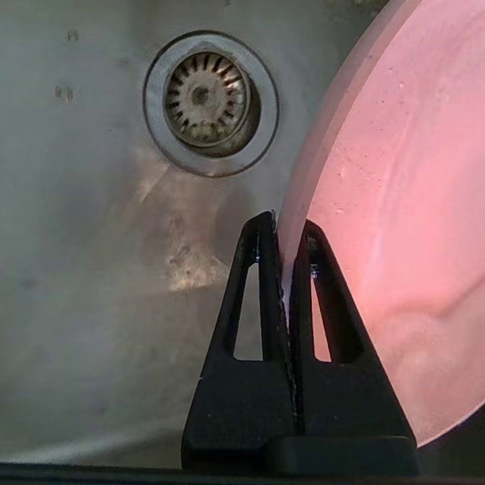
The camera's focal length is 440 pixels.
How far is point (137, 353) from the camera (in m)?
0.365
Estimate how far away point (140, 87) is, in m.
0.364
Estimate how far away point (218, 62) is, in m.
0.389
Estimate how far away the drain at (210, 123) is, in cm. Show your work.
True span ≈ 12.5 cm
Endpoints: (210, 33), (210, 176)
Span in the image = 176 - 33 = 143 px
Depth = focal length * true span / span in the image = 440 * 12.5 / 143 = 38.5 cm
